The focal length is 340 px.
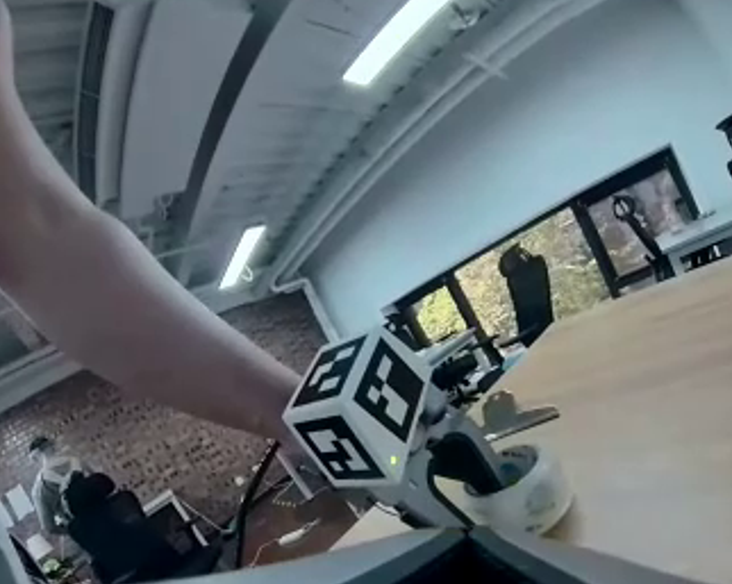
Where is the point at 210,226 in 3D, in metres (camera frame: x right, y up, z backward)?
(-1.625, 0.707, -3.695)

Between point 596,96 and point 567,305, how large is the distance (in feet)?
6.151

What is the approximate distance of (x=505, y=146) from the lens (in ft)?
9.484

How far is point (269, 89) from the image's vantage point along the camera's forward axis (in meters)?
2.499

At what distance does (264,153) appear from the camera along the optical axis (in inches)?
124.97

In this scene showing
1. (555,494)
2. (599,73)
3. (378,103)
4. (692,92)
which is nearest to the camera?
(555,494)

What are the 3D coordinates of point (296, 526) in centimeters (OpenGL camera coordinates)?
(-67.5, -187.1, -249.3)

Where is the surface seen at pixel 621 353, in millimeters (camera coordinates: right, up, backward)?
(439, -93, -480)

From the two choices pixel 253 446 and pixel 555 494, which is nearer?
pixel 555 494

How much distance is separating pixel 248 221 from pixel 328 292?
1.537m

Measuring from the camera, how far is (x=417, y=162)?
3.571 metres

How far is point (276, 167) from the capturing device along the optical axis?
3456 millimetres

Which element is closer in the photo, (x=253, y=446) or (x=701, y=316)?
(x=701, y=316)

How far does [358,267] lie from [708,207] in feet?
12.491

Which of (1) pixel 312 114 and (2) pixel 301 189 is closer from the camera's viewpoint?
(1) pixel 312 114

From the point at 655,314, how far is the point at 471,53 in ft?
7.529

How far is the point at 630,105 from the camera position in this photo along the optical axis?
203.4cm

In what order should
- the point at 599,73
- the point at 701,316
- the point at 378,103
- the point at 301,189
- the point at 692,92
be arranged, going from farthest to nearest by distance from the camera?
the point at 301,189 → the point at 378,103 → the point at 599,73 → the point at 692,92 → the point at 701,316

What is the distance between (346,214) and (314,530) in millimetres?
3486

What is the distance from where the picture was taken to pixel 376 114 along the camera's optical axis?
11.116 ft

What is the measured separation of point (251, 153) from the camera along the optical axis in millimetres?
3069

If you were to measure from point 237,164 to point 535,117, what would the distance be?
100.73 inches

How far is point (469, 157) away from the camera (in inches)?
124.67
